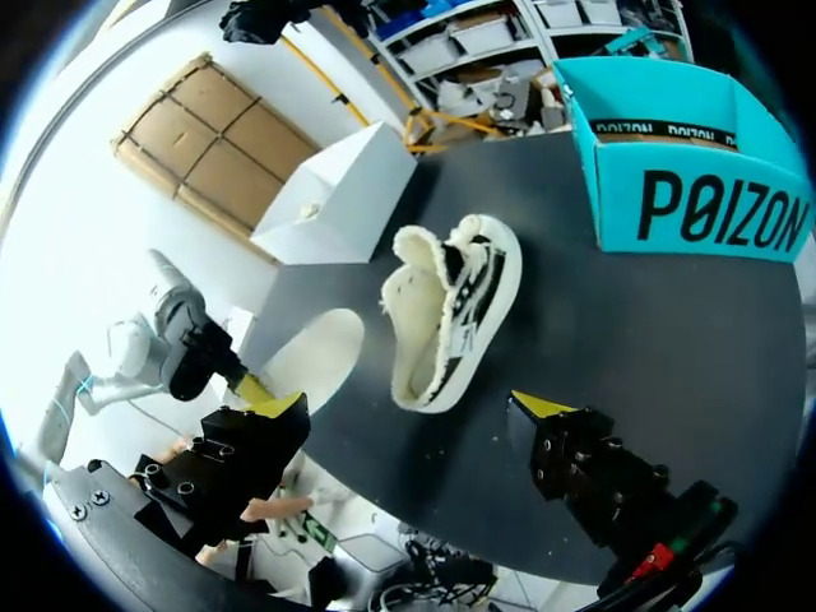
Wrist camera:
<question>width of the shoe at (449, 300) more than 60 mm? (yes/no)</question>
<answer>yes</answer>
<question>To reach the shoe in this image, which way should the white box at (349, 185) go vertically?</question>
<answer>down</answer>
<question>The white box at (349, 185) is where the shoe needs to go. Does it have to move closer to the camera or farther from the camera?</question>
<answer>farther</answer>
